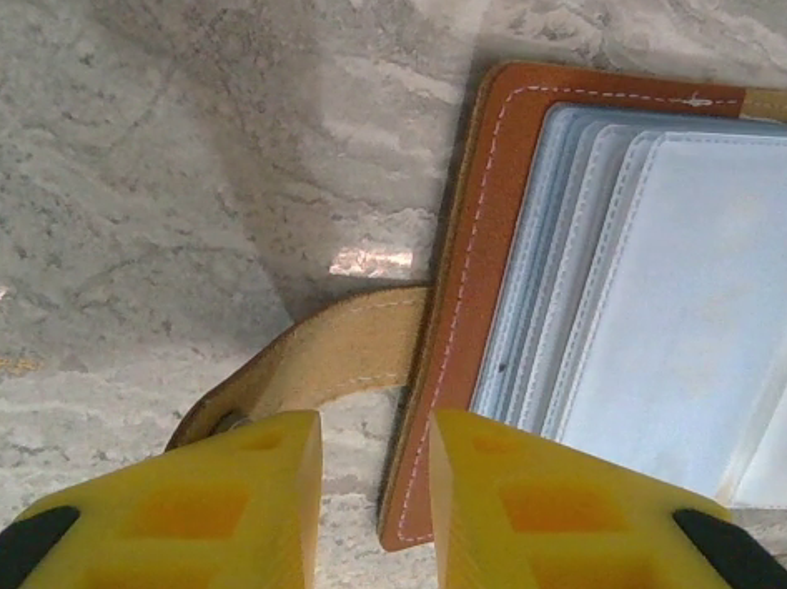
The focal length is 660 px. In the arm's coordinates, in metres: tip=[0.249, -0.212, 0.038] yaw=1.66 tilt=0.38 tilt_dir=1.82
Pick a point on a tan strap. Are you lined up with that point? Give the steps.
Tan strap: at (355, 348)
Going straight down, the gripper lands at: (326, 355)
Offset right in the image ~ 0.006 m
Offset up in the image ~ -0.001 m
Image right, in the arm's axes = (cos(yaw), sin(yaw)) = (cos(1.66), sin(1.66)) = (-0.089, 0.996)
Image up, in the arm's axes = (-sin(yaw), cos(yaw)) = (-0.996, -0.089)
Move = offset right * image right + offset up * image up = 0.006 * (-0.089, 0.996) + (-0.001) * (-0.996, -0.089) = (0.000, 0.006) m
Goal = tip + move = (0.249, -0.212) + (0.000, 0.006) = (0.249, -0.206) m
Length of the move = sqrt(0.000**2 + 0.006**2) = 0.006 m
Lined up (within 0.02 m)? 0.006 < 0.02, so yes
